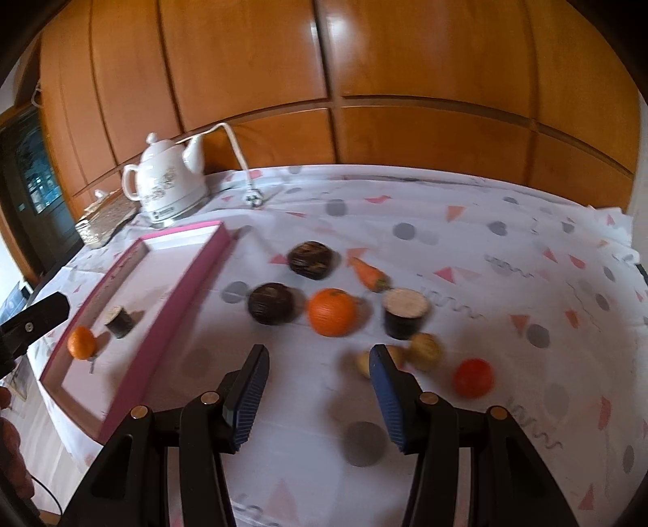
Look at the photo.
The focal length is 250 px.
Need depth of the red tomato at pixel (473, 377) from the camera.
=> 134mm
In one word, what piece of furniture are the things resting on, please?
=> Table
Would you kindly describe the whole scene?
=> Several fruit- and vegetable-like items, including round orange, red and dark ones, are spread over a white cloth patterned with grey dots and pink triangles. A pink-edged tray on the left holds a small orange item and a dark cylindrical piece, with a white kettle and a decorative box farther back. Black gripper jaws reach in from the bottom, and curved brown panels line the wall behind.
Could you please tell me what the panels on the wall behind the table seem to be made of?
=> Polished wood
